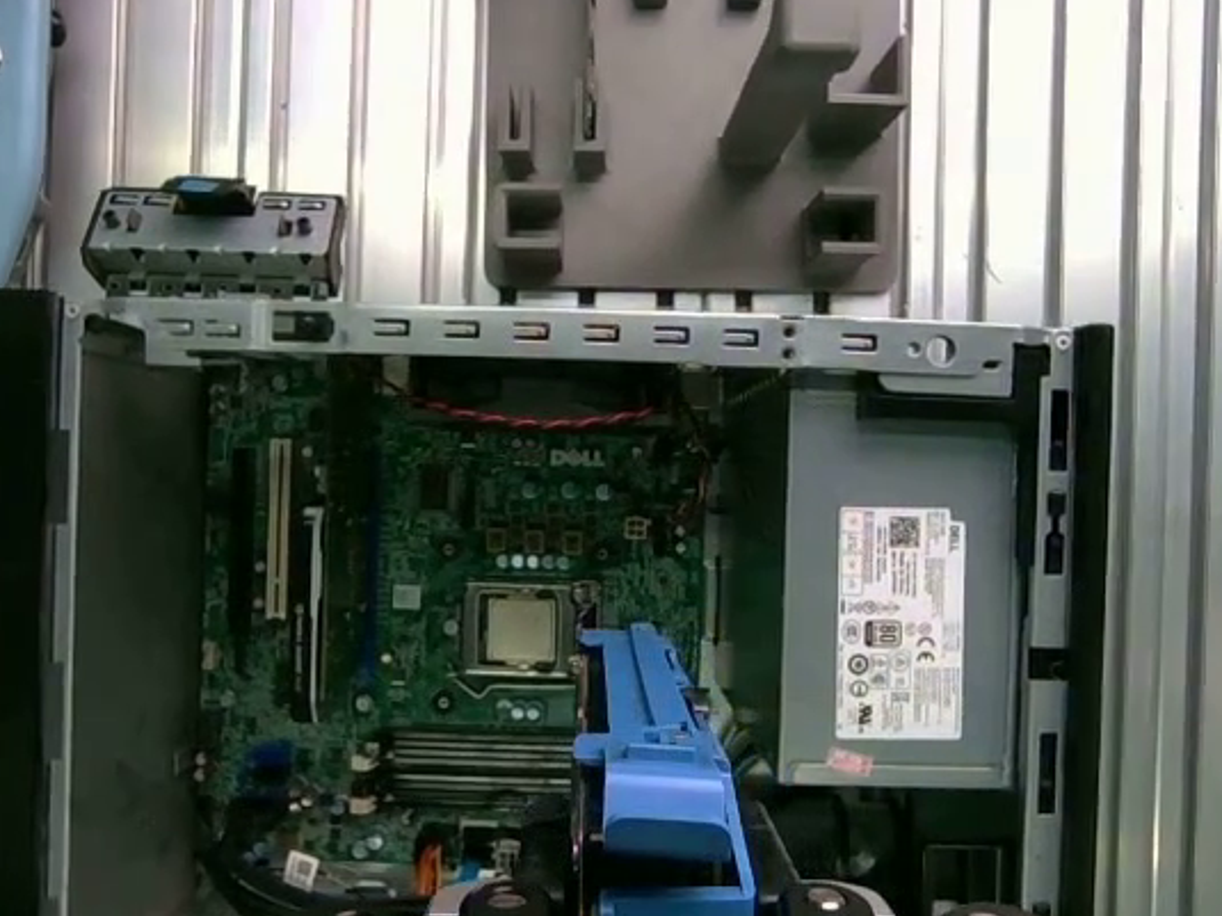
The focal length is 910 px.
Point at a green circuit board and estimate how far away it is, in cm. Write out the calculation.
Location: (407, 569)
Edge pixels: (204, 612), (702, 620)
Size in pixels = √((702 - 204)² + (620 - 612)²) = 498 px
True size ≈ 24.2 cm
Distance from the camera = focal length · true size / size in pixels = 910 · 24.2 / 498 = 44.2 cm
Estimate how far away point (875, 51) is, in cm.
44.9
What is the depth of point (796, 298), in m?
0.457
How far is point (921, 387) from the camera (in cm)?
28.8
